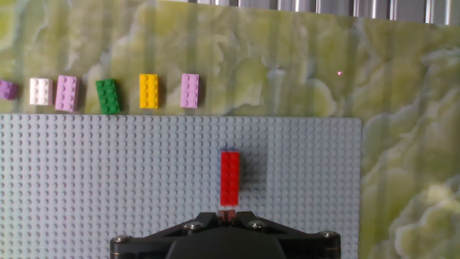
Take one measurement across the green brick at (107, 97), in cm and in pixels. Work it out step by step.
Actual size: about 3.1 cm
Opposite edges: (104, 80), (111, 114)
Size in pixels = sqrt((111 - 104)^2 + (114 - 80)^2) = 35 px
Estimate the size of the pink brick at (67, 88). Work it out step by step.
Actual size: about 3.1 cm
Opposite edges: (65, 111), (69, 76)
Size in pixels = sqrt((69 - 65)^2 + (111 - 76)^2) = 35 px
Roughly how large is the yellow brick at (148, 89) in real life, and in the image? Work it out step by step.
Actual size: about 3.1 cm
Opposite edges: (148, 74), (148, 108)
Size in pixels = 108 - 74 = 34 px
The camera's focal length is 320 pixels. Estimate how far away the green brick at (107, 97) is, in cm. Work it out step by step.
Depth = focal length * actual size / size in pixels = 320 * 3.1 / 35 = 28.3 cm
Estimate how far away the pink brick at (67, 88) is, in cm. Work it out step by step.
Depth = focal length * actual size / size in pixels = 320 * 3.1 / 35 = 28.3 cm
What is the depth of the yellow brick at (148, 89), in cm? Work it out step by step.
Depth = focal length * actual size / size in pixels = 320 * 3.1 / 34 = 29.2 cm
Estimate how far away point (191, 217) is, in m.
0.315
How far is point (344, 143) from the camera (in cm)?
32.5
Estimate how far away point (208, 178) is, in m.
0.315
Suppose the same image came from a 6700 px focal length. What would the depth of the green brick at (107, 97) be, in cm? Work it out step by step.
Depth = focal length * actual size / size in pixels = 6700 * 3.1 / 35 = 593.4 cm
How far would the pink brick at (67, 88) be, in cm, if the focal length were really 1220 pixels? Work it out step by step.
Depth = focal length * actual size / size in pixels = 1220 * 3.1 / 35 = 108.1 cm
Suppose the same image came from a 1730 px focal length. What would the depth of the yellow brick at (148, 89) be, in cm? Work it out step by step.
Depth = focal length * actual size / size in pixels = 1730 * 3.1 / 34 = 157.7 cm
